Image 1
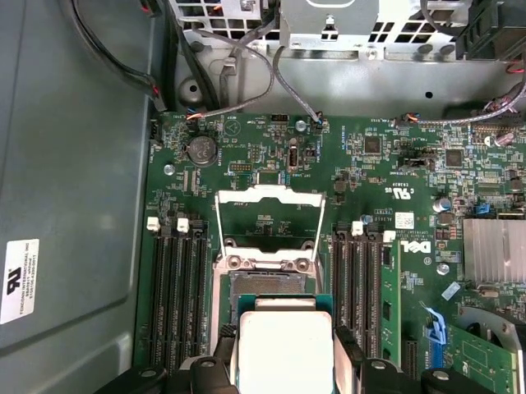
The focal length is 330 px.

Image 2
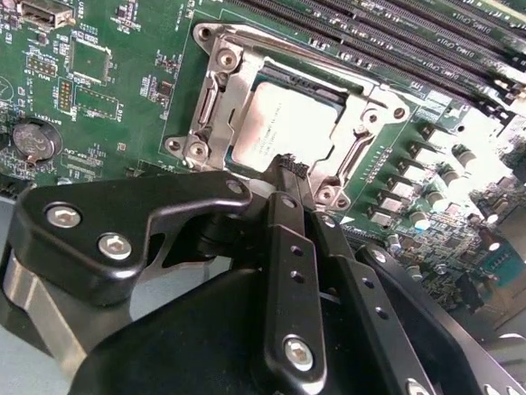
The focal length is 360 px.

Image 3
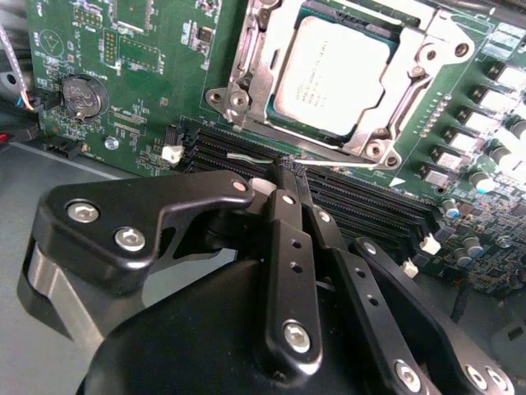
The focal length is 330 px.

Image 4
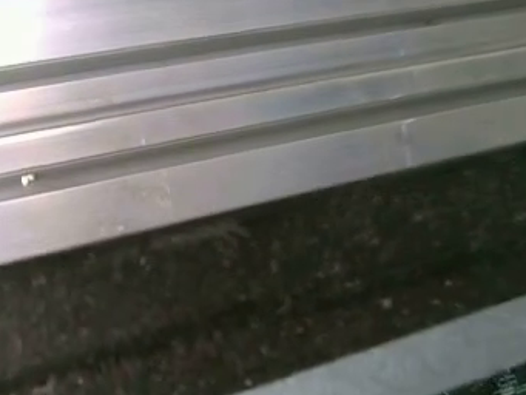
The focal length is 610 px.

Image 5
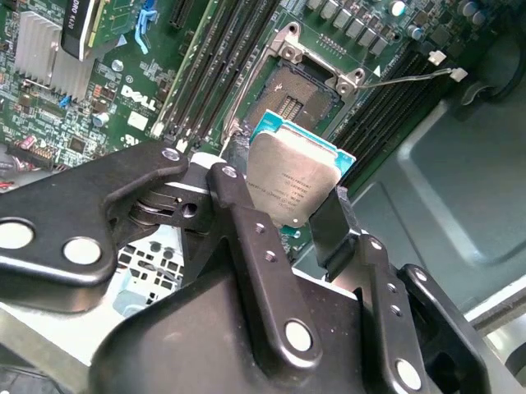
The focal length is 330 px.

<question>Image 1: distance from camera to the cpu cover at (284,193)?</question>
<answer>~17.7 cm</answer>
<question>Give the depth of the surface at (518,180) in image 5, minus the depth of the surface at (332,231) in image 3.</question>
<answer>4.8 cm</answer>
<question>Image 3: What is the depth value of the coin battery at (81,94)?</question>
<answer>~16.5 cm</answer>
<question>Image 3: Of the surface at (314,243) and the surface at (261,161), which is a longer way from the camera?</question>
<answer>the surface at (261,161)</answer>
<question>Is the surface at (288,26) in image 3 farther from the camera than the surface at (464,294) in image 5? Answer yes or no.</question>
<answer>no</answer>
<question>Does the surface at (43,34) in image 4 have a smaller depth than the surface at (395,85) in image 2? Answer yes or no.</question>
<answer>no</answer>
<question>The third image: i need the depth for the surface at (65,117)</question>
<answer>~18.2 cm</answer>
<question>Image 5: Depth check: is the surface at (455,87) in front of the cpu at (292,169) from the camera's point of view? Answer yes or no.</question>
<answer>no</answer>
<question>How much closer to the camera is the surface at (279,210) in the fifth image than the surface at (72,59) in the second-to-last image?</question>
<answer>7.1 cm</answer>
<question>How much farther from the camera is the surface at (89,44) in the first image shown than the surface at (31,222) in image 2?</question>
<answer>8.6 cm</answer>
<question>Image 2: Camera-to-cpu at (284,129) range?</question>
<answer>~16.5 cm</answer>
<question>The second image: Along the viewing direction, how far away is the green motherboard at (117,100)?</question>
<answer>~16.8 cm</answer>
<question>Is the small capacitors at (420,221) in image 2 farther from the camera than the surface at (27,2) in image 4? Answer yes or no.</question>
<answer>no</answer>
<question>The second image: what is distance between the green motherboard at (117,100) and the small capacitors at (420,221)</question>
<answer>~16.7 cm</answer>
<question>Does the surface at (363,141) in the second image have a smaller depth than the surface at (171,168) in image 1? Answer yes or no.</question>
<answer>yes</answer>
